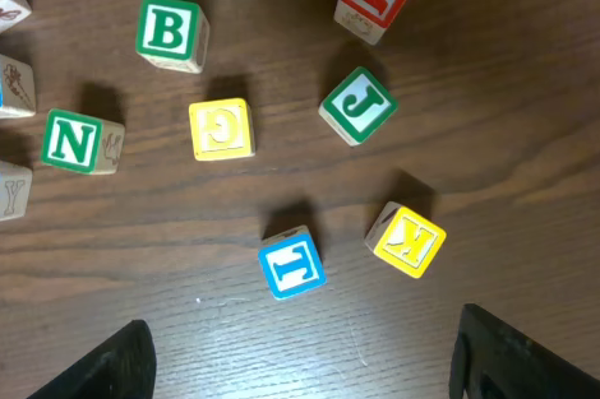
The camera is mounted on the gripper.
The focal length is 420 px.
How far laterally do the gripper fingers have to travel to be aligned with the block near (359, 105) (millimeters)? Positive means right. +33
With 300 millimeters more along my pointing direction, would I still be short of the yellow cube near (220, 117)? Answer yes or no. No.
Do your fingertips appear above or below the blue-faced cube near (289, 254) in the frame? Below.
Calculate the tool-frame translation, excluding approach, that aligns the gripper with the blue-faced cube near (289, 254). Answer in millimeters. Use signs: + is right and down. (-4, +48)
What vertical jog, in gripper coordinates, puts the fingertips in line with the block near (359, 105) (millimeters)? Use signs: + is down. -26
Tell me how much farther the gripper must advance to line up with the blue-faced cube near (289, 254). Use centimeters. 11.9
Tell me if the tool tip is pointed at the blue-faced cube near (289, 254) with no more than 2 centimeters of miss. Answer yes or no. No.
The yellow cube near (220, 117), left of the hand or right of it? left
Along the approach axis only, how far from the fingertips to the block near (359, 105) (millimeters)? 147
